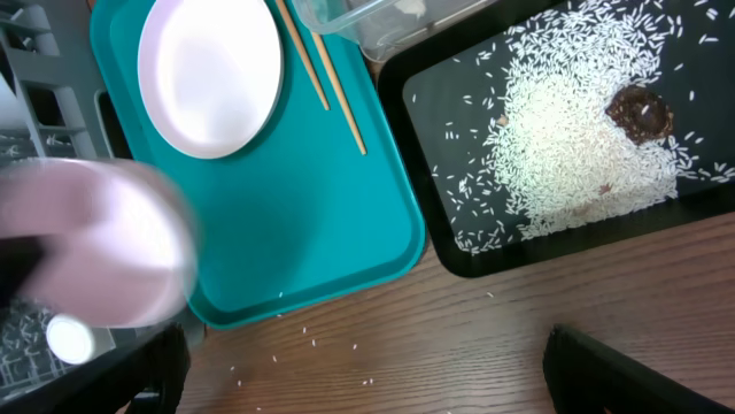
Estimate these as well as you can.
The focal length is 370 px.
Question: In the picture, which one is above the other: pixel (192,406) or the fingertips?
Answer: The fingertips

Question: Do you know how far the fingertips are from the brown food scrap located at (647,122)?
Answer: 11.1 in

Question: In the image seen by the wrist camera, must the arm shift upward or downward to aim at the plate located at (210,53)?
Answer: Up

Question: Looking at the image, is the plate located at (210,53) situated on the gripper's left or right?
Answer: Left

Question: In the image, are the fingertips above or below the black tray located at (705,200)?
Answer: Below

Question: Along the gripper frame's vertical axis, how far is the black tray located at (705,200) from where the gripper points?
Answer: 1.3 in down

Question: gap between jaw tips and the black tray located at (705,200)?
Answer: 11.4 in

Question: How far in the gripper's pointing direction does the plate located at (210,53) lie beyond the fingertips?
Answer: 13.7 in

